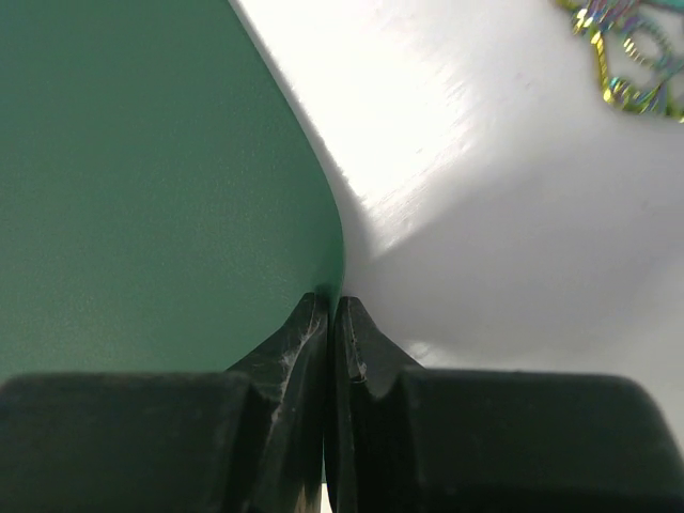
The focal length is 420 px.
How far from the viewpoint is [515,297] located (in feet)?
0.426

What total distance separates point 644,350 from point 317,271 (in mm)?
102

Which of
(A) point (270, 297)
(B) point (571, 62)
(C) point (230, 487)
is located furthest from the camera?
(A) point (270, 297)

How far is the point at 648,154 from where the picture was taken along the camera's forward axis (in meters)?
0.107

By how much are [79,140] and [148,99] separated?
0.031m

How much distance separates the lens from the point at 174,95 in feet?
0.433

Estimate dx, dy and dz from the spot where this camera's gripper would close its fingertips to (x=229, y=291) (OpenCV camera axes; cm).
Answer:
(-4.0, -0.7, 0.4)

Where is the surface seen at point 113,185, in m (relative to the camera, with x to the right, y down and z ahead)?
(-0.081, -0.026, 0.146)

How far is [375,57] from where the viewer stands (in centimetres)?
12.0

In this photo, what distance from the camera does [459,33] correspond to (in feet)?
0.367

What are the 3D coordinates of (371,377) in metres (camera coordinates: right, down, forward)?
(0.005, 0.021, 0.076)

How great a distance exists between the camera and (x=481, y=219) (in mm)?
125

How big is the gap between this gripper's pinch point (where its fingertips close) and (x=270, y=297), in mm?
24

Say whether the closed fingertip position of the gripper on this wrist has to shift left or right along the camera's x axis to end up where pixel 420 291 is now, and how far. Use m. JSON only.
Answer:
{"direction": "right", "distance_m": 0.027}

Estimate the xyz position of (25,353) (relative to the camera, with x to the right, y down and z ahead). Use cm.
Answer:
(-13.8, 4.0, 17.9)

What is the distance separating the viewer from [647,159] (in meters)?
0.107

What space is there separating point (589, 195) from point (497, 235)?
0.085ft

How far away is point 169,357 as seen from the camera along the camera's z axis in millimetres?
167

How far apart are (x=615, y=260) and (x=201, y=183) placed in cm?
12.8

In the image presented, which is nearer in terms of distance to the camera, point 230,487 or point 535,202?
point 230,487

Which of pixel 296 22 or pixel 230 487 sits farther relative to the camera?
pixel 296 22

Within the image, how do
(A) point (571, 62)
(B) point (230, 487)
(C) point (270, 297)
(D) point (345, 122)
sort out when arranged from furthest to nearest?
(C) point (270, 297), (D) point (345, 122), (A) point (571, 62), (B) point (230, 487)

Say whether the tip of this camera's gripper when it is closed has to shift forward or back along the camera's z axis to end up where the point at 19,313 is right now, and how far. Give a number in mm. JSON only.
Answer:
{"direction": "forward", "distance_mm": 24}

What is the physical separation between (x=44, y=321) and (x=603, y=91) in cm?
21.2

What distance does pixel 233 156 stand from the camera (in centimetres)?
13.5

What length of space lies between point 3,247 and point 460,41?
0.592 feet
